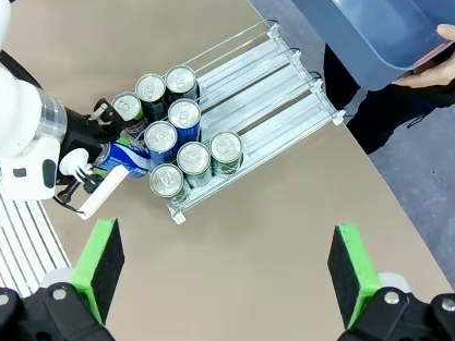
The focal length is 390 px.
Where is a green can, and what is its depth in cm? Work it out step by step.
Pixel: (226, 144)
Edge pixels: (211, 153), (242, 153)
Size in the image = 242 - 211 = 31 px
True size ≈ 4.8 cm
Distance from the camera = focal length × true size / size in the image = 390 × 4.8 / 31 = 60.4 cm
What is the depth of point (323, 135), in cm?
74.7
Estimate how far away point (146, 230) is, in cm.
69.6
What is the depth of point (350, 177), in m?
0.719
